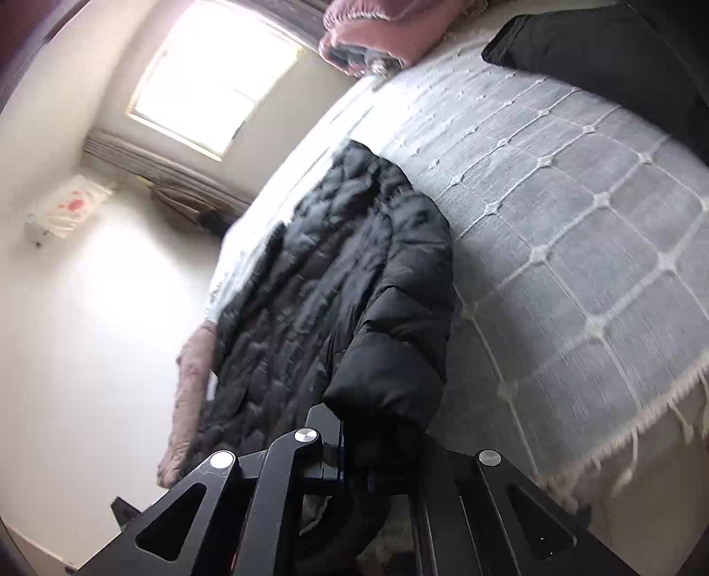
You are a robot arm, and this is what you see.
Input: Give me the depth of point (428, 115). [feet] Just the number.
Output: 1.3
Input: Could you estimate how far point (159, 246) is from the camera (feet)? Just the number.
Output: 5.8
Input: Tell me the distance from the viewpoint to point (533, 353). [feet] Just the number.
Output: 0.5
Input: farther from camera: point (220, 277) or point (242, 160)?
Output: point (242, 160)
Input: What's the distance to point (253, 188) from the camera position (feet)? Just the number.
Output: 7.6
Input: How far from the camera would you say point (206, 134) is (feet)? Just the number.
Output: 6.1
